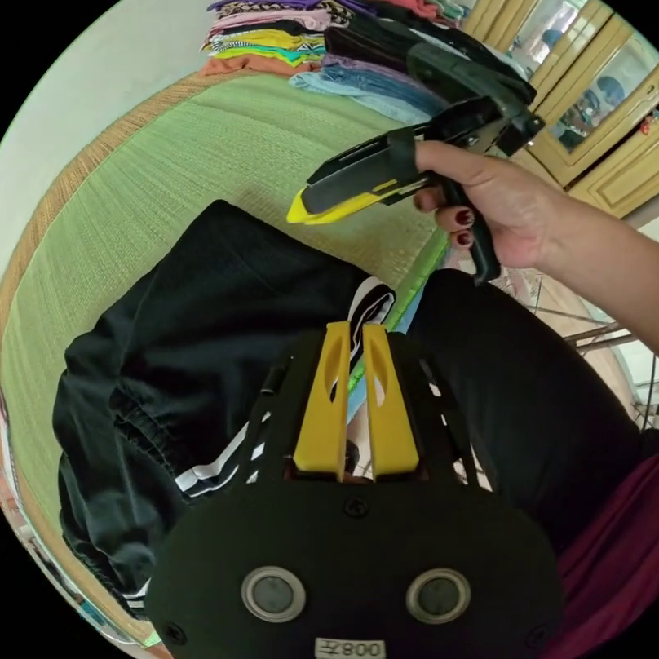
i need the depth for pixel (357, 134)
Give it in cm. Its depth is about 53.8 cm.
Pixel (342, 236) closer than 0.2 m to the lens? No
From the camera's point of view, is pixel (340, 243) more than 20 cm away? Yes
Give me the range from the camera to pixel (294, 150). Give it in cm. Looks like 50.5 cm.
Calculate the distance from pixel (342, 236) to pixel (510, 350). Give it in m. About 0.394 m apart.
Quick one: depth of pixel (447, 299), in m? Somewhere near 0.407 m.
